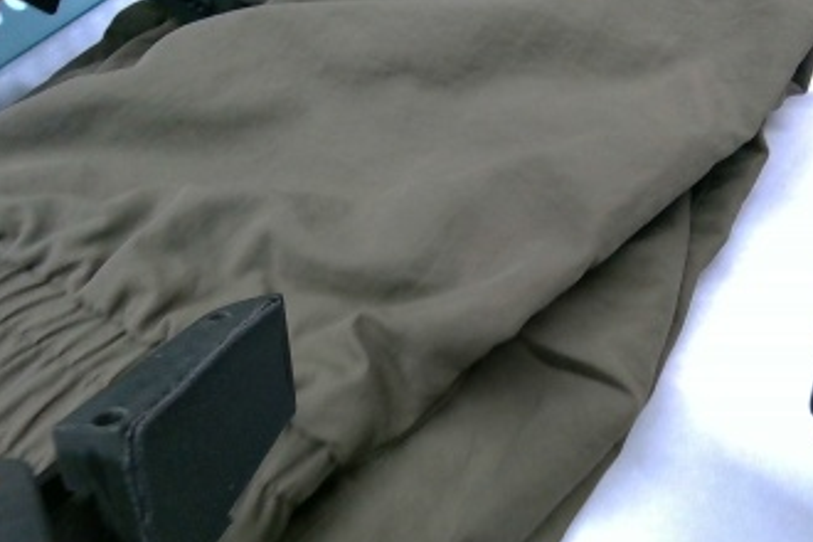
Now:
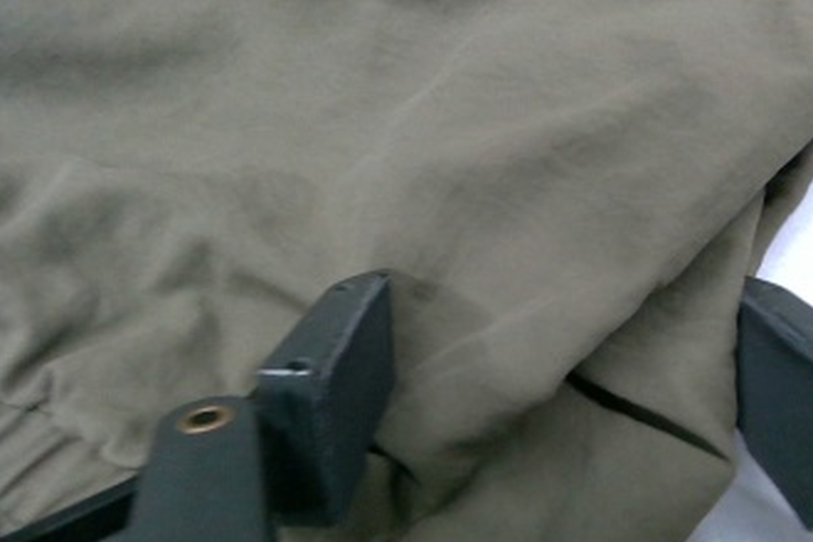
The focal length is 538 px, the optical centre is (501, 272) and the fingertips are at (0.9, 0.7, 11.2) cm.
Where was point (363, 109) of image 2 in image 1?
[390, 158]
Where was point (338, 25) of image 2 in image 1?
[379, 102]
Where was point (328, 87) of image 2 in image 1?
[367, 143]
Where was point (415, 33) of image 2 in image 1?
[434, 107]
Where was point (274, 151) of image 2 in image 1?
[324, 185]
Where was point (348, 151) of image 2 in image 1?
[381, 186]
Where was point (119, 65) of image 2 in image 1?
[221, 126]
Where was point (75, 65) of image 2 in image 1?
[192, 126]
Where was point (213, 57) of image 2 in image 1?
[285, 122]
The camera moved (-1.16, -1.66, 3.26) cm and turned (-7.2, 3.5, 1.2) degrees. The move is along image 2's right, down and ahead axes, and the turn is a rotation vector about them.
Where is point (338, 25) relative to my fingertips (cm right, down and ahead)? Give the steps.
In image 1: (379, 102)
Lens distortion: small
Corrected for the turn = (379, 102) rotated by (7.2, -3.5, -1.2) degrees = (332, 24)
Shift in x = 332 - 338 = -6 px, too small to triangulate
Estimated depth ≈ 12.4 cm
Right of the camera = (x - centre x) × depth / focal length = (338 - 501) × 12.4 / 538 = -3.8 cm
Down from the camera = (y - centre y) × depth / focal length = (25 - 272) × 12.4 / 538 = -5.7 cm
Offset = (right, down, depth) - fingertips = (-3.8, -5.7, 12.4) - (0.9, 0.7, 11.2) = (-4.7, -6.4, 1.2) cm
Is that point where the fingertips would close? no
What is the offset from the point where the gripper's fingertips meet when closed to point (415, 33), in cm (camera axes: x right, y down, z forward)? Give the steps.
In image 1: (434, 107)
Lens distortion: small
Corrected for the turn = (434, 107) rotated by (7.2, -3.5, -1.2) degrees = (392, 29)
Shift in x = 392 - 415 = -23 px
Pixels from centre = 392 - 501 = -109 px
Depth = (focal length × move right - pixels from centre × move ahead) / shift = (538 × (-1.16) - (-109) × 3.26) / (-23) = (-624.08 - (-355.34)) / (-23) = -268.74 / (-23) = 11.7 cm
Right of the camera = (x - centre x) × depth / focal length = (415 - 501) × 11.7 / 538 = -1.9 cm
Down from the camera = (y - centre y) × depth / focal length = (33 - 272) × 11.7 / 538 = -5.2 cm
Offset = (right, down, depth) - fingertips = (-1.9, -5.2, 11.7) - (0.9, 0.7, 11.2) = (-2.8, -5.9, 0.5) cm
Is that point where the fingertips would close? no
